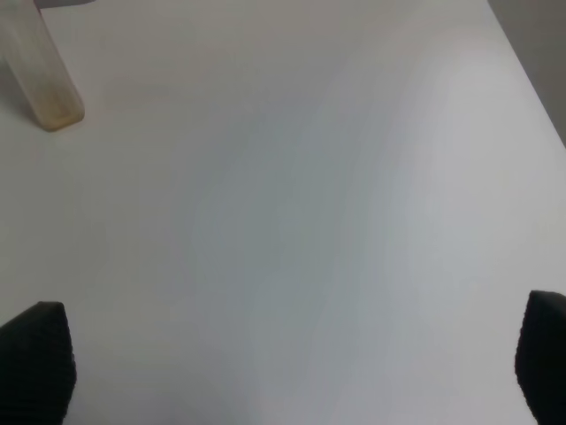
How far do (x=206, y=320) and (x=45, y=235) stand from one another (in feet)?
0.493

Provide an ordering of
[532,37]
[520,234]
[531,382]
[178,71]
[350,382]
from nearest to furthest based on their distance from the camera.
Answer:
[531,382]
[350,382]
[520,234]
[178,71]
[532,37]

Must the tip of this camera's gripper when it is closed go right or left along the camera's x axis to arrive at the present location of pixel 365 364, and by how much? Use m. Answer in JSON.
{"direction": "right", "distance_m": 0.052}

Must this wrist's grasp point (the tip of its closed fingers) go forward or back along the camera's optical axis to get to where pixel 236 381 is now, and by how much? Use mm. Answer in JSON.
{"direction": "forward", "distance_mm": 237}

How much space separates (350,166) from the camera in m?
0.481

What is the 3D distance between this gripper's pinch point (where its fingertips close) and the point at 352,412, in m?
0.249

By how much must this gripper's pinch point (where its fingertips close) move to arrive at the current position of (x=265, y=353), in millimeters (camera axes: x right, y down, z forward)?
(-16, 66, 249)

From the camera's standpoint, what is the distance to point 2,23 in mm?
406

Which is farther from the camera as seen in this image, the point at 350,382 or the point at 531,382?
the point at 350,382

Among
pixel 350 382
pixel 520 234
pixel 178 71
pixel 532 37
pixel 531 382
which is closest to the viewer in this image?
pixel 531 382

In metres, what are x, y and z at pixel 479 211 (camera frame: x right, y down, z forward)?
(0.162, -0.002, 0.452)

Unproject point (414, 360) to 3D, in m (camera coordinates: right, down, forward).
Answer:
(0.088, 0.100, 0.369)

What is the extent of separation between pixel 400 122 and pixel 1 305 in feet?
1.215

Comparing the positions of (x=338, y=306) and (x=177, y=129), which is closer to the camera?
(x=338, y=306)

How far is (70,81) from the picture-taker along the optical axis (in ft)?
1.565

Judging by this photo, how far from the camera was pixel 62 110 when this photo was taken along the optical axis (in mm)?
485

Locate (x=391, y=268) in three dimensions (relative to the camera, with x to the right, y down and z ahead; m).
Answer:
(0.082, 0.043, 0.414)

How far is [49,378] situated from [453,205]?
0.397 meters

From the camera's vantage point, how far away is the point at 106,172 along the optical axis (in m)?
0.467

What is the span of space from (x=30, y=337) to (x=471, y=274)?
1.203ft

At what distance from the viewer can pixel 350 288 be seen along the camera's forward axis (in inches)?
15.86

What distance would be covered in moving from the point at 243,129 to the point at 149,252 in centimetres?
15.5

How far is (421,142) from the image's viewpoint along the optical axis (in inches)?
19.70

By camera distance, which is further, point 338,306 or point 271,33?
point 271,33

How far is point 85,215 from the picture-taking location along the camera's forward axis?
0.438 meters

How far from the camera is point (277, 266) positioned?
1.354ft

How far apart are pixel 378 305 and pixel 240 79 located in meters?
0.281
